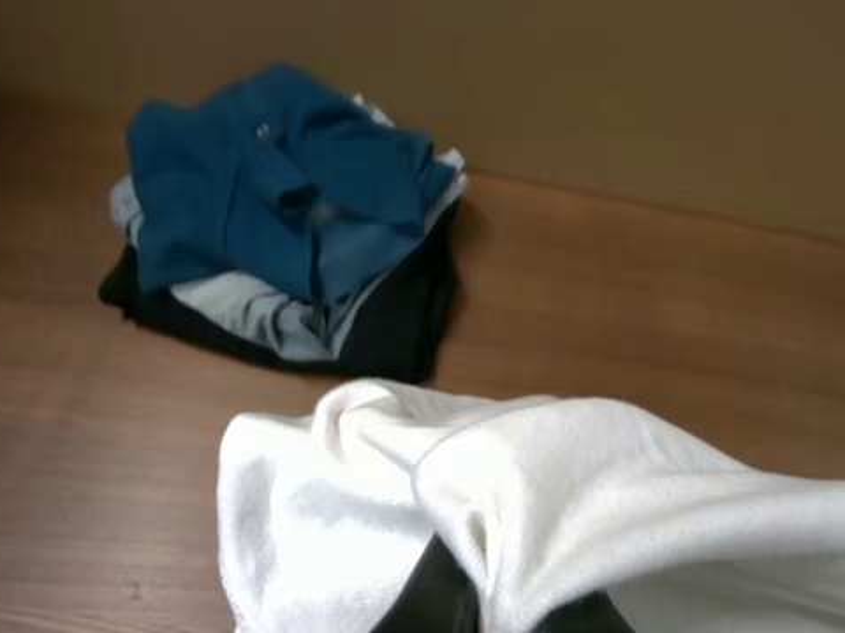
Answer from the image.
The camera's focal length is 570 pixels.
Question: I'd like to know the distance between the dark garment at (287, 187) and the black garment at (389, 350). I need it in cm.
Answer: I get 15.8 cm.

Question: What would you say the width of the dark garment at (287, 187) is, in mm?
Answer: It measures about 265 mm.

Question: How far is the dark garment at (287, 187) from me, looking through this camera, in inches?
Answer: About 18.3 in from the camera.

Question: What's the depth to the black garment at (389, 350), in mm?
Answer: Roughly 486 mm from the viewpoint.

